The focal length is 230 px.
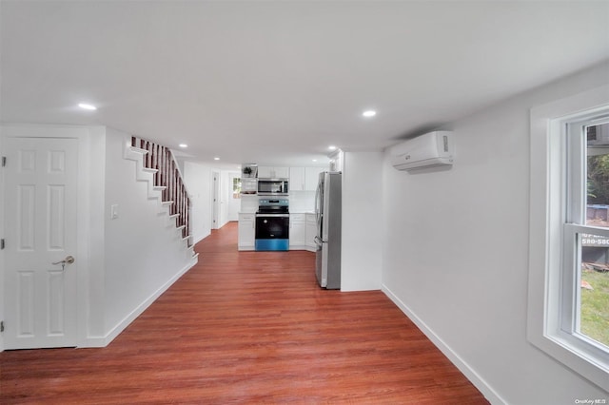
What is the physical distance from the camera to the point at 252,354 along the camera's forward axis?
2.09 meters

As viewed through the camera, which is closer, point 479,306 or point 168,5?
point 168,5

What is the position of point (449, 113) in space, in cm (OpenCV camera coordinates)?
(116, -71, 183)

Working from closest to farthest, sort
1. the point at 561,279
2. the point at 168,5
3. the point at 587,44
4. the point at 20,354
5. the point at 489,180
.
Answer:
the point at 168,5 < the point at 587,44 < the point at 561,279 < the point at 489,180 < the point at 20,354

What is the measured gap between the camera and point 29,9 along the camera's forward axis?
774mm

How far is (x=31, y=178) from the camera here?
2.08 metres

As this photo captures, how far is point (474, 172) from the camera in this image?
1.82 meters

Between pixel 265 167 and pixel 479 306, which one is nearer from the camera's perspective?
pixel 479 306

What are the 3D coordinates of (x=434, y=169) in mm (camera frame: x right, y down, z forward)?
(1313, -332, 2305)

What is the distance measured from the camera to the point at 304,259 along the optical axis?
199 inches

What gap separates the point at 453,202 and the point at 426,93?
108cm

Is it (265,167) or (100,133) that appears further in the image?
(265,167)

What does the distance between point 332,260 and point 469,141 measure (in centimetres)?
236

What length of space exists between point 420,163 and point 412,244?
100cm

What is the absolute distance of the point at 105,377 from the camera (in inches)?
71.4

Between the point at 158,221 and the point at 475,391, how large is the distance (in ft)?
12.4

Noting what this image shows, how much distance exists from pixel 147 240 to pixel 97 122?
146 centimetres

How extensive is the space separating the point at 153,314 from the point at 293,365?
74.1 inches

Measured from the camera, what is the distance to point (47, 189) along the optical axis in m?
2.11

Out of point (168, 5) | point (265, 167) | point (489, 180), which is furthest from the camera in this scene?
point (265, 167)

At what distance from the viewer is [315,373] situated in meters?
1.87

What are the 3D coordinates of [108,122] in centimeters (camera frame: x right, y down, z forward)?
(-176, -73, 206)

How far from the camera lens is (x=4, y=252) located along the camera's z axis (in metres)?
2.05
